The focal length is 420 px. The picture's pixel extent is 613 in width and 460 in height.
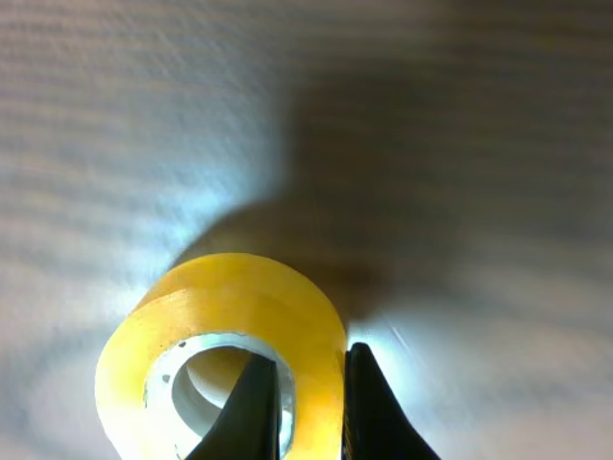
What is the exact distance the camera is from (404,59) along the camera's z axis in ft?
0.29

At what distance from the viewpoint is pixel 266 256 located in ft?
0.34

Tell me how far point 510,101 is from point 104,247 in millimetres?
104

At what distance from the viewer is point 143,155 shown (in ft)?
0.33

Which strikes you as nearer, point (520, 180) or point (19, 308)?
point (520, 180)

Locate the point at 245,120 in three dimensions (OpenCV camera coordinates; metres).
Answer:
(-0.014, -0.025, 0.095)

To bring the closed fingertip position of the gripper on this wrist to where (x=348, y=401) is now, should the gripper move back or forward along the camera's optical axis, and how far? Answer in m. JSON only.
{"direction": "back", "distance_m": 0.026}

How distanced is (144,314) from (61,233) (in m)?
0.04

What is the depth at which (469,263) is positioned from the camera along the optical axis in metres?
0.10

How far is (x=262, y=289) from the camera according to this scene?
0.282 feet

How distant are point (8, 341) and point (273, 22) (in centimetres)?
11.6

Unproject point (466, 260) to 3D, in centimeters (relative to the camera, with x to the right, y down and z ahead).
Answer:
(3.9, 0.7, 10.0)

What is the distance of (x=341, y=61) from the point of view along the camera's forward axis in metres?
0.09

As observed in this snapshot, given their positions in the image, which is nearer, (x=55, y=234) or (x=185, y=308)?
(x=185, y=308)

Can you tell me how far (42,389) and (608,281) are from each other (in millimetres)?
158

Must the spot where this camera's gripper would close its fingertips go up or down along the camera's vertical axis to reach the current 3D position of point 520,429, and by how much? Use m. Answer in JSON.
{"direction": "down", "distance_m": 0.020}

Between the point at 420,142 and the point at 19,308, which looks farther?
the point at 19,308

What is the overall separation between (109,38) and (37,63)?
0.75 inches

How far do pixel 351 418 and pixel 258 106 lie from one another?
2.64 inches

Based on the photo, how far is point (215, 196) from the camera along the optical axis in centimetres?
10.1

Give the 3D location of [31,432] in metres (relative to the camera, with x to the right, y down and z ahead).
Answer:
(-0.087, 0.064, 0.130)

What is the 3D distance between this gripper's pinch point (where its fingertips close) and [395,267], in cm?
3.4

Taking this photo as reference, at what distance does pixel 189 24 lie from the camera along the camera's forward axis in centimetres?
9.1

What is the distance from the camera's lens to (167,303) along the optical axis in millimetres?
84

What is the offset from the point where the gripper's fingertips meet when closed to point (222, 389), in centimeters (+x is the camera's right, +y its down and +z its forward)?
(-2.0, 0.5, 0.7)
